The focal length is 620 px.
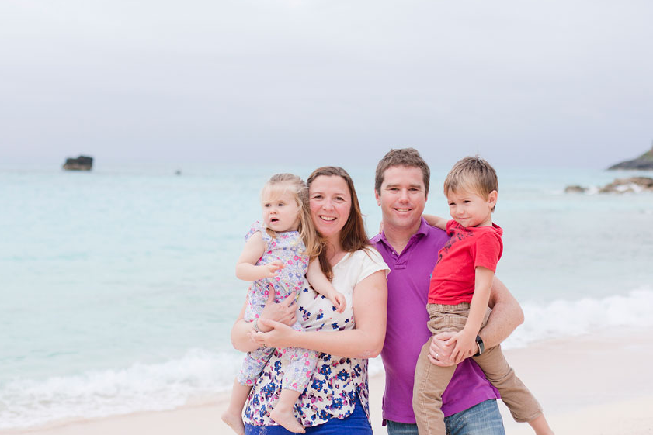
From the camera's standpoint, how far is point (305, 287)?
9.28 ft

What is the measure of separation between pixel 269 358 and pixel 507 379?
116 cm

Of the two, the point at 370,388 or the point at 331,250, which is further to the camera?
the point at 370,388

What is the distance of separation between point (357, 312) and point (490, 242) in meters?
0.68

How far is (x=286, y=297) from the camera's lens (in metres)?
2.80

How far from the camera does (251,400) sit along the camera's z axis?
284cm

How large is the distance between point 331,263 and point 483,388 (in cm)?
93

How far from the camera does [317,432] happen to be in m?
2.64

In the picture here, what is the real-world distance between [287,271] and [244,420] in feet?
2.41

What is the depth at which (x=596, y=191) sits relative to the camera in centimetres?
5115

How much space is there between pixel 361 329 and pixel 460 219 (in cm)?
73

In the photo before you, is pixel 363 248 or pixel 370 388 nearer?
pixel 363 248

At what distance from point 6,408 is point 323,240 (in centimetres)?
507

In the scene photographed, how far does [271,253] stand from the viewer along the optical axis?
2.92 meters

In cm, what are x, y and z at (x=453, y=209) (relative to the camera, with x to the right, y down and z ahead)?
(61, -4, 300)

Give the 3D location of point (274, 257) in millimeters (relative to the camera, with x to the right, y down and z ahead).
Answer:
(-241, 188, 2880)

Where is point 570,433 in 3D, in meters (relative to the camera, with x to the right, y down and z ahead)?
(2.07, 1.84, 5.26)

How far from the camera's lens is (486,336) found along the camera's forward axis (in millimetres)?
2857

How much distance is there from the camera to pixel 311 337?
260cm

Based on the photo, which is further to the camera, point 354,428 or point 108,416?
point 108,416

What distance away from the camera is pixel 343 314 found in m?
2.74
